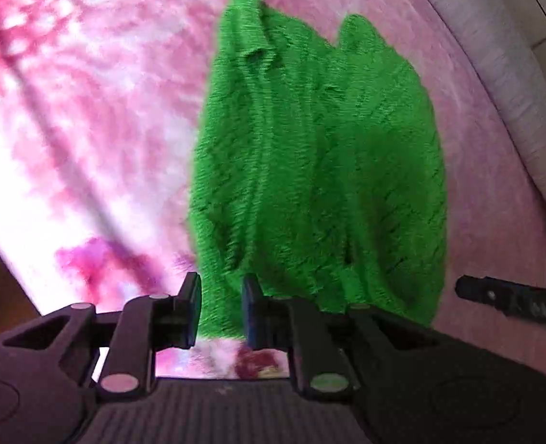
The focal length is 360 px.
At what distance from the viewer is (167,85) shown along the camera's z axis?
0.739ft

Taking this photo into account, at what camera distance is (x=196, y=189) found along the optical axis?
0.20 metres

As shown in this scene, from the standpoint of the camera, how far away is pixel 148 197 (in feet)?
0.67

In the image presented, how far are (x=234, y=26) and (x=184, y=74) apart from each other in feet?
0.19

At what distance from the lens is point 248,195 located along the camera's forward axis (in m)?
0.22

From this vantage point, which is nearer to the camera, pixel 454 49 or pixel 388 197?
pixel 388 197

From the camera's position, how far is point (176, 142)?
22.0cm

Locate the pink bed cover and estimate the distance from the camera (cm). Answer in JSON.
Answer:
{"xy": [78, 46], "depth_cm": 19.1}

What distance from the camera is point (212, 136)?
0.709 feet

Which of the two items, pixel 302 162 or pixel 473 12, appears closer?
pixel 302 162

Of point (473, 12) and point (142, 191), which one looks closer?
point (142, 191)

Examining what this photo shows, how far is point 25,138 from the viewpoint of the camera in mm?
166

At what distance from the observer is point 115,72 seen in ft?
0.67

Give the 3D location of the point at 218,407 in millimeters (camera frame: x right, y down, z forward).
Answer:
(-8, 32, 56)

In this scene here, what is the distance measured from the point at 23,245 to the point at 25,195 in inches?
1.12

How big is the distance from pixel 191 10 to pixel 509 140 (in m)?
0.74

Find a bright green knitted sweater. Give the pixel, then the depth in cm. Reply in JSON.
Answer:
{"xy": [319, 156], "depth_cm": 25.8}

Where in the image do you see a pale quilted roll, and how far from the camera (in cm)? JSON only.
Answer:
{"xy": [510, 46], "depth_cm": 59.3}

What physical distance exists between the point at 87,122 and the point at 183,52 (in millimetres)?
95

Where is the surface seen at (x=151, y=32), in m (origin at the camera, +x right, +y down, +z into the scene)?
(-0.087, -0.140, 0.226)
